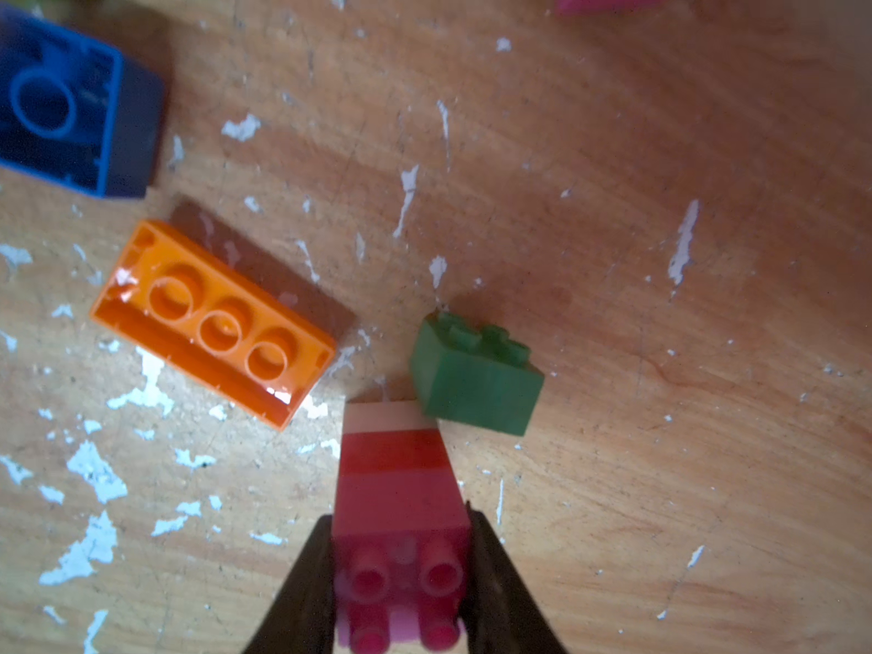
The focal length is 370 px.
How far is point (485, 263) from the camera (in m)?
0.13
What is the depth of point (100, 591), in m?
0.14
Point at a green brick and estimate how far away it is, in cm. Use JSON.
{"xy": [477, 380], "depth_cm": 10.4}
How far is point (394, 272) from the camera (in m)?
0.13
